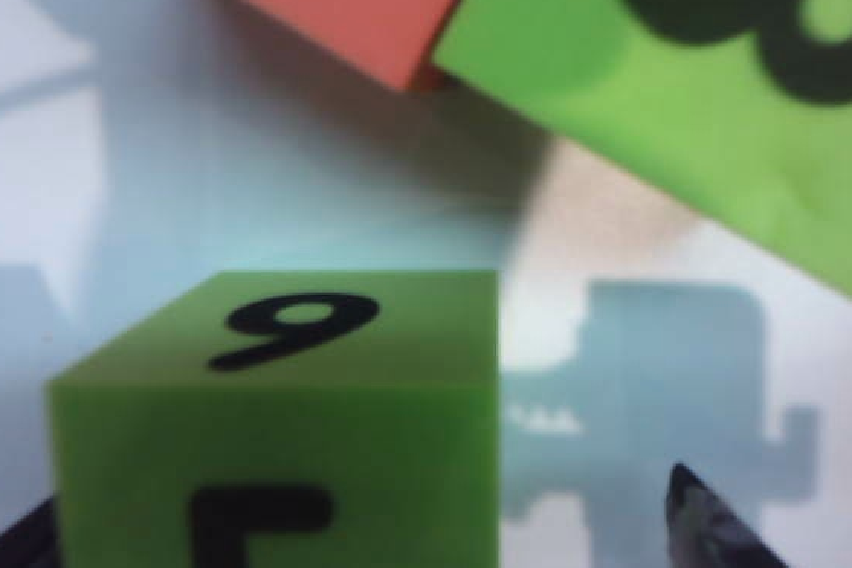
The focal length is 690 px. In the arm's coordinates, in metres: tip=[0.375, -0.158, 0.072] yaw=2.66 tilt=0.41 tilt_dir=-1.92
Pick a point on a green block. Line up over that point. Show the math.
Green block: pixel (269, 429)
Going straight down, the gripper lands at: (389, 488)
Offset right in the image ~ -0.012 m
Offset up in the image ~ 0.014 m
Image right, in the arm's axes = (cos(yaw), sin(yaw)) = (cos(2.66), sin(2.66)) = (-0.886, 0.463)
Image up, in the arm's axes = (-sin(yaw), cos(yaw)) = (-0.463, -0.886)
Move = offset right * image right + offset up * image up = -0.012 * (-0.886, 0.463) + 0.014 * (-0.463, -0.886) = (0.004, -0.018) m
New position = tip + move = (0.375, -0.158) + (0.004, -0.018) = (0.379, -0.176) m
Distance to move = sqrt(0.004**2 + (-0.018)**2) = 0.018 m
Already lined up (within 0.02 m)? 0.018 < 0.02, so yes
